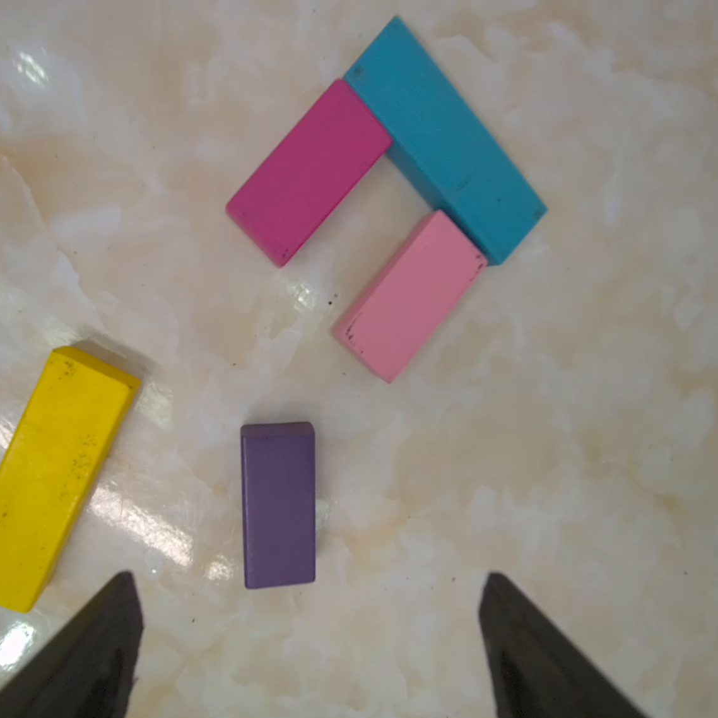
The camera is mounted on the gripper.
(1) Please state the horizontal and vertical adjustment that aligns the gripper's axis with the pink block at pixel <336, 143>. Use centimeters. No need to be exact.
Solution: right by 1, up by 9
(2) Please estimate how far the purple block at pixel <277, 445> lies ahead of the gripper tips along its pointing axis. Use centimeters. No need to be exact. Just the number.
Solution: 7
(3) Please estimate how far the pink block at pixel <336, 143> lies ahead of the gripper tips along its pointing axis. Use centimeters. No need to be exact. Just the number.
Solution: 11
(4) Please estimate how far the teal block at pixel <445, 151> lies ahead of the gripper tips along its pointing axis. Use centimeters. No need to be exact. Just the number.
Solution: 12
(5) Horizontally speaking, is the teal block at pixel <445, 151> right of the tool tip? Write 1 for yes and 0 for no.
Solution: 1
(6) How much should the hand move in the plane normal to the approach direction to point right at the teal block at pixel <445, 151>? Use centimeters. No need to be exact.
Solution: right by 5, up by 8
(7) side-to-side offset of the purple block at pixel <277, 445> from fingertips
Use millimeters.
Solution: left by 17
